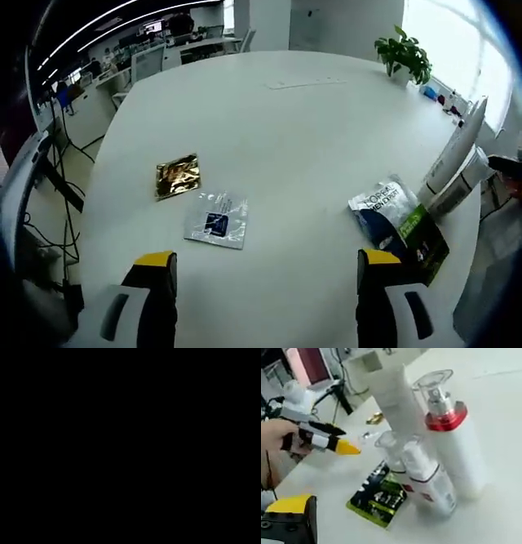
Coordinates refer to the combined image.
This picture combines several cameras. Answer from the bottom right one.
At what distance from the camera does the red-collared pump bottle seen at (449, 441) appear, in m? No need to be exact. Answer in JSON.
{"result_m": 0.19}
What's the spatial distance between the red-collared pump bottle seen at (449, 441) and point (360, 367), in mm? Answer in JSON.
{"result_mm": 3459}
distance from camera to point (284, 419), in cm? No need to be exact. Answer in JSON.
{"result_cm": 38}
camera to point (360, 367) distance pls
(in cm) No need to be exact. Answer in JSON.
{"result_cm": 332}
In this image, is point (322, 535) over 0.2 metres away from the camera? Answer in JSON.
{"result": true}
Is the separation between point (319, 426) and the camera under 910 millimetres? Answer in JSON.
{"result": true}
